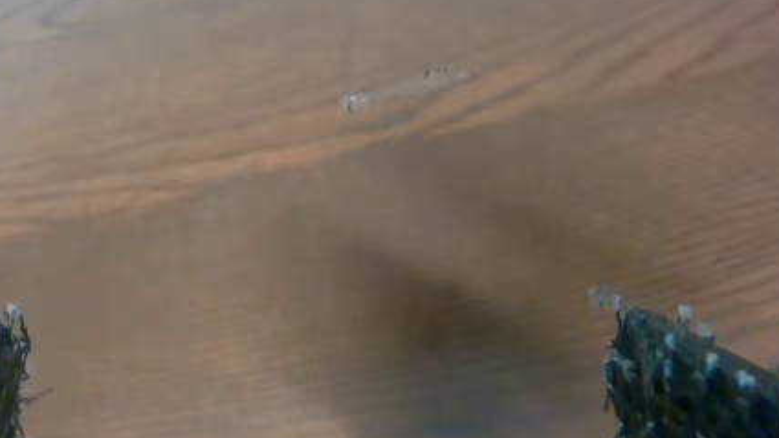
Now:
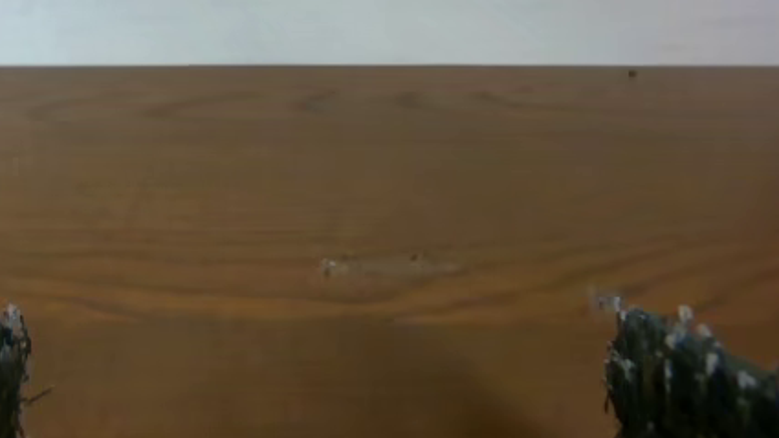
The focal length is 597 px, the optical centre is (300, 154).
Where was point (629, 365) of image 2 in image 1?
on the gripper
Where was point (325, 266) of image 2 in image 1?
[346, 102]
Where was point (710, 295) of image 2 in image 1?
[713, 42]
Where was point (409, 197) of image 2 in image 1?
[414, 13]
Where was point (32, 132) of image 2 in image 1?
[47, 40]
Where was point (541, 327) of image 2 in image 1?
[552, 111]
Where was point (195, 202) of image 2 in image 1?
[215, 70]
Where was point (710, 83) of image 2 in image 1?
out of view
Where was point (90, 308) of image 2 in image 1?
[153, 189]
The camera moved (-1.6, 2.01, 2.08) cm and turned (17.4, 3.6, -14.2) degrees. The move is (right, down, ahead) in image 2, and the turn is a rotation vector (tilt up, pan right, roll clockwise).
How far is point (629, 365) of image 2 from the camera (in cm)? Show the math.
In image 1: it moves with the camera, so can't triangulate
Estimated depth ~ 8.9 cm
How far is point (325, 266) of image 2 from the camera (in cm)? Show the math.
In image 1: (346, 102)
Lens distortion: small
With the camera's turn undone = (346, 102) rotated by (-17.4, -3.6, 14.2) degrees = (298, 292)
Disparity in x = 298 - 325 = -27 px
Pixels from centre = 298 - 300 = -2 px
Depth = (focal length * move right - pixels from centre * move ahead) / disparity = (597 * (-1.6) - (-2) * 2.08) / (-27) = (-955.2 - (-4.16)) / (-27) = -951.04 / (-27) = 35.2 cm
